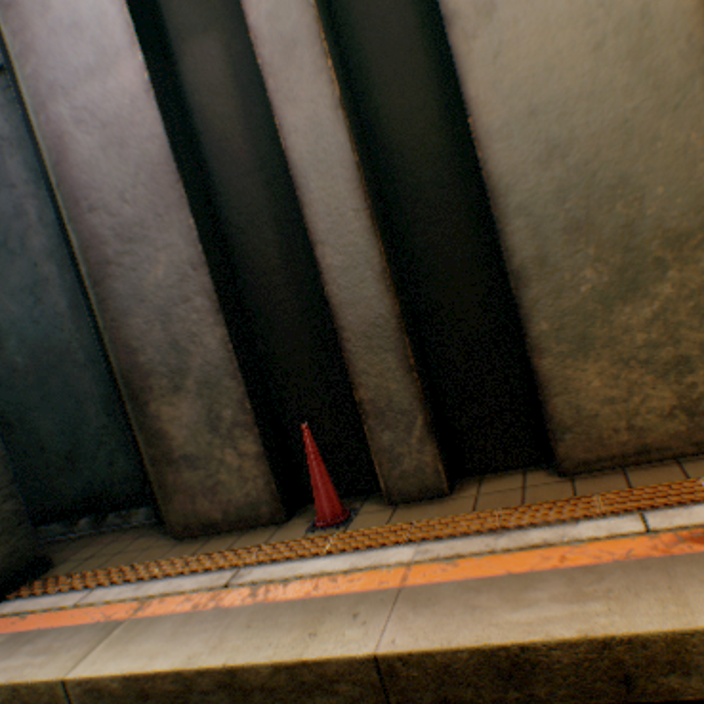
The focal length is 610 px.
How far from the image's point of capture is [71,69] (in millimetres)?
5047

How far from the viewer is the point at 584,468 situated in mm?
4420

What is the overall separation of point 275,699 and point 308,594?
692 mm

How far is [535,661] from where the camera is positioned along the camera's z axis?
8.99 ft

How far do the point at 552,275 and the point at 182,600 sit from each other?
3.44 metres

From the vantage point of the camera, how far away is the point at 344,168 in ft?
14.9

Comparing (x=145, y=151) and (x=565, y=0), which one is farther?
(x=145, y=151)

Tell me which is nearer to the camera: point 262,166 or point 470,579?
point 470,579

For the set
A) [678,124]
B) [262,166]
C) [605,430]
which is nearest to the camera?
[678,124]

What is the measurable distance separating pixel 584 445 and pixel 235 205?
3.39m

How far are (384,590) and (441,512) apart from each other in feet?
3.40

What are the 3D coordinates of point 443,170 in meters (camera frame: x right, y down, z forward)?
(0.70, -1.38, 4.70)

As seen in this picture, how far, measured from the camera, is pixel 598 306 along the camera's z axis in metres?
4.21

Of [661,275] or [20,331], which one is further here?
[20,331]

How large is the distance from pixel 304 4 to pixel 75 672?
4.68 m

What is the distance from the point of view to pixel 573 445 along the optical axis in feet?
14.5

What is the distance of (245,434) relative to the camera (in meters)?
5.16

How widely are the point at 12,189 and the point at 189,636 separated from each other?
512 cm

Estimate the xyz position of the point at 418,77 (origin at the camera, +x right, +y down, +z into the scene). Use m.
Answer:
(0.50, -2.05, 4.64)

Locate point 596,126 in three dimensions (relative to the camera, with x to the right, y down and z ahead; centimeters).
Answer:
(160, -147, 404)

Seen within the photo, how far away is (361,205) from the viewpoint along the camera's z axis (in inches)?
179

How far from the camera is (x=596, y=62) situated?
13.1 ft

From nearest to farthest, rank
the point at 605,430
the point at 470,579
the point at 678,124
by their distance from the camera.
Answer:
1. the point at 470,579
2. the point at 678,124
3. the point at 605,430
